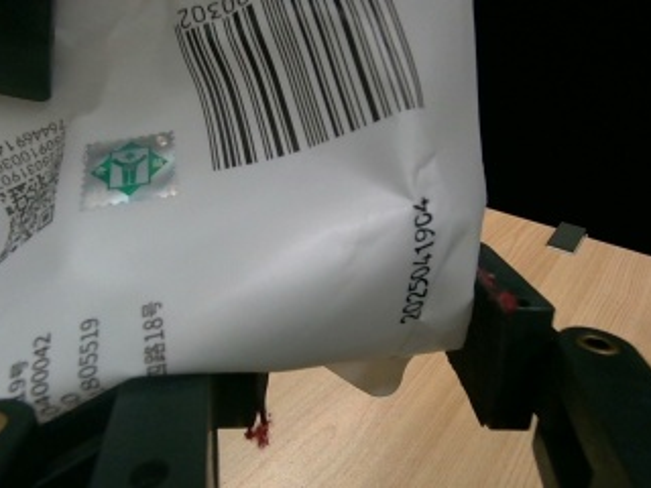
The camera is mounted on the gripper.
The distance from the camera to the desk at 617,285 comes out to 31cm.
The difference in camera distance, pixel 505,249 minus pixel 159,179, is 29cm.
Looking through the camera, pixel 332,76 is about 6cm away.
Looking through the camera, pixel 149,143 is about 7cm away.
By my estimate, pixel 226,72 is 7cm from the camera.
Pixel 92,259 has a depth from the camera of 6cm.
The real-world distance between pixel 92,259 and the desk at 617,285 is approximately 35cm.
The distance between the lens and pixel 204,68 is 7cm.
